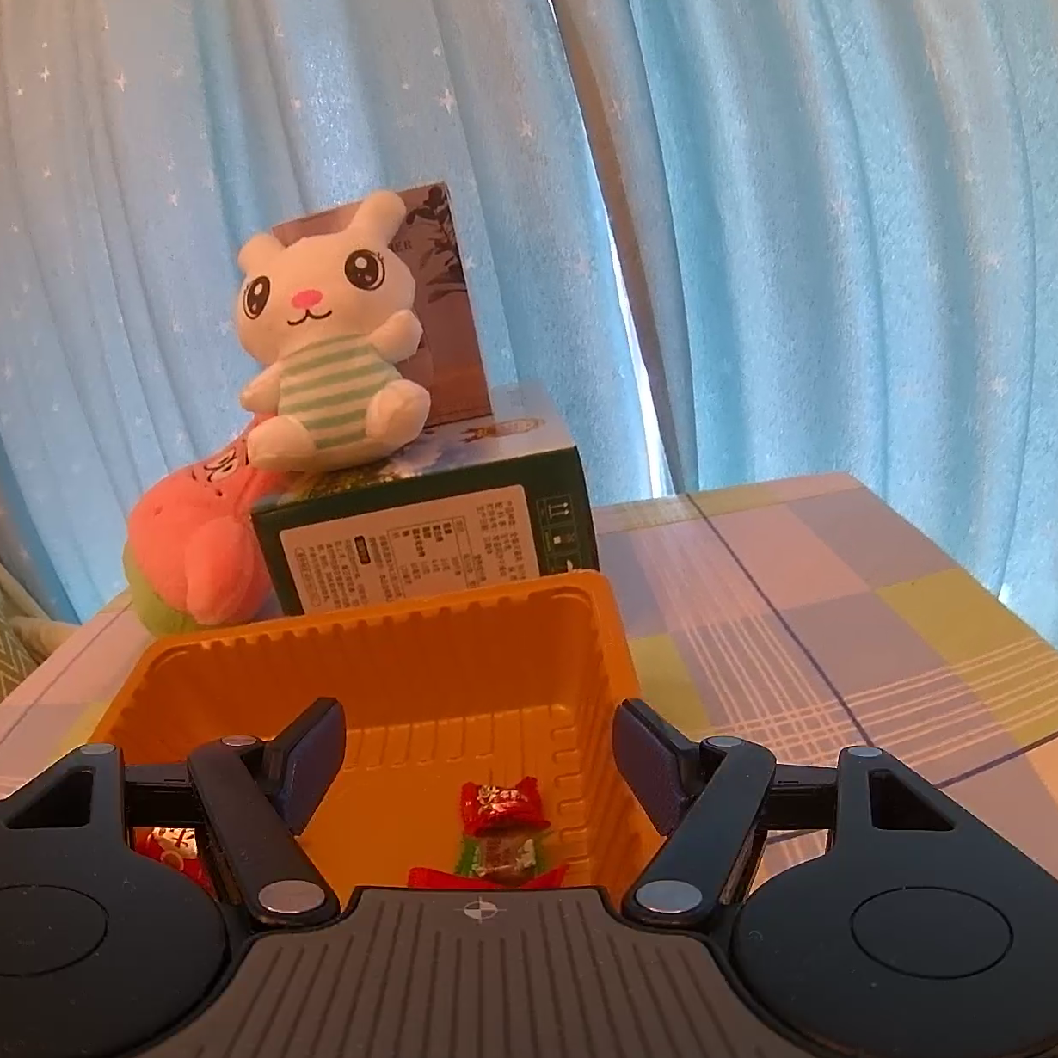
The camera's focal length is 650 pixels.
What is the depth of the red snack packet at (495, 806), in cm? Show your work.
Real size ≈ 3.6 cm
Edges: (461, 810), (541, 802)
Size in pixels = √((541 − 461)² + (810 − 802)²) = 80 px
Distance from the camera = focal length × real size / size in pixels = 650 × 3.6 / 80 = 29.2 cm
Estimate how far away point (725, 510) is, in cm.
53.5
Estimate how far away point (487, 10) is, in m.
0.44
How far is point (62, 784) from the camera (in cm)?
7.2
